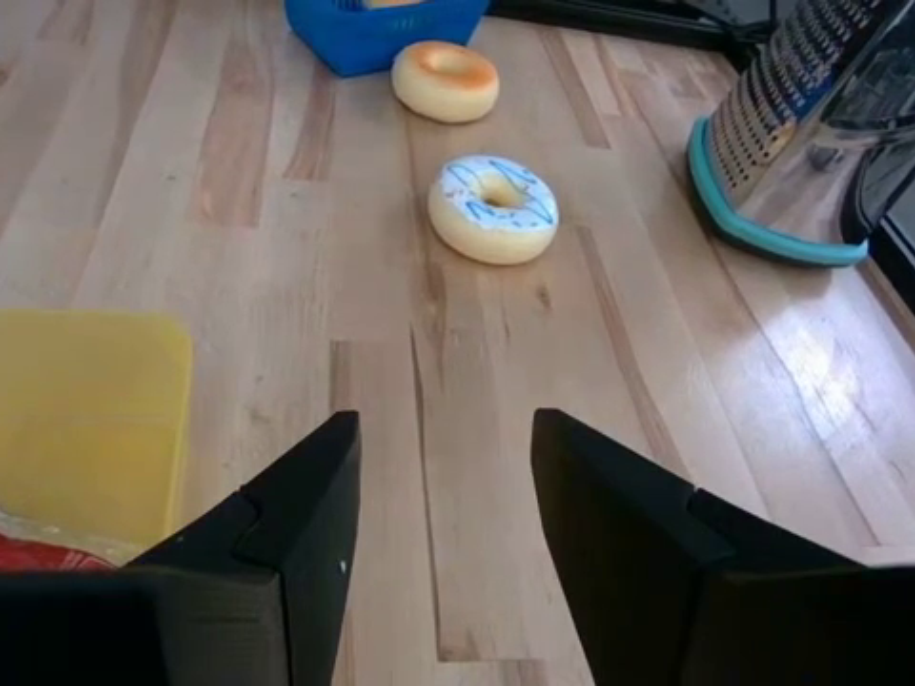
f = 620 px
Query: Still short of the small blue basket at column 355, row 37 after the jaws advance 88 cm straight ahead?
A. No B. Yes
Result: A. No
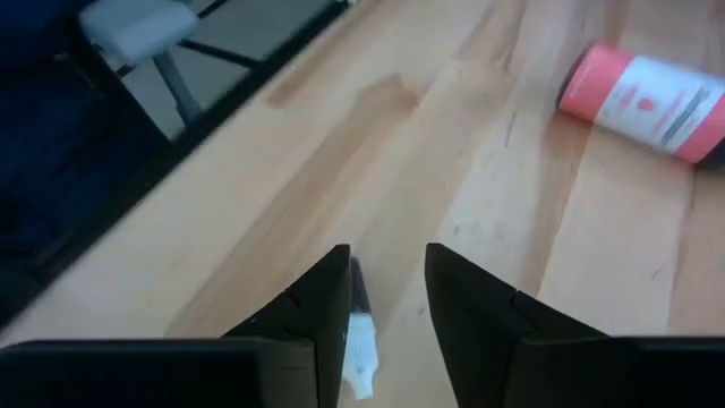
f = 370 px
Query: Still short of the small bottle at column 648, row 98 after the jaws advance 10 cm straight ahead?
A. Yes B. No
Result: B. No
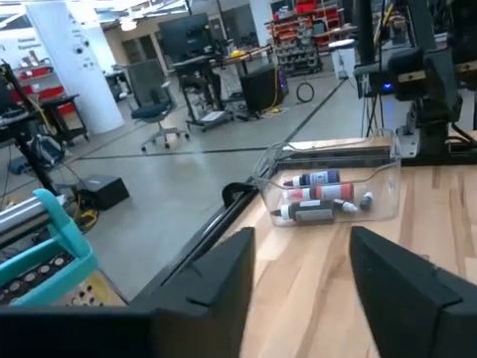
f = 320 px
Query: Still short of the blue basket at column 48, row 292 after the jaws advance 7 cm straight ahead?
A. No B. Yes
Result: B. Yes
